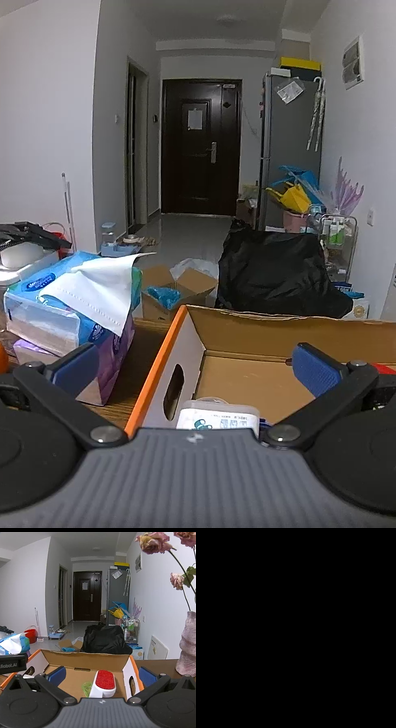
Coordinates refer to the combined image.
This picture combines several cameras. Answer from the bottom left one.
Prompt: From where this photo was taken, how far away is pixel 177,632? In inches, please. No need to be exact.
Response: 30 inches

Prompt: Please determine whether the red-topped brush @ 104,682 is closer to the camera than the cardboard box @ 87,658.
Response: Yes

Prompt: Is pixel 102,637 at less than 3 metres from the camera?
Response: Yes

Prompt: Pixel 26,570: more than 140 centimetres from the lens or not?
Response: Yes

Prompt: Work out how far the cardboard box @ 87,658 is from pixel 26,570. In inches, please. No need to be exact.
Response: 117 inches

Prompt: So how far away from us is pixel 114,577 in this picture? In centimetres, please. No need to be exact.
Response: 258 centimetres

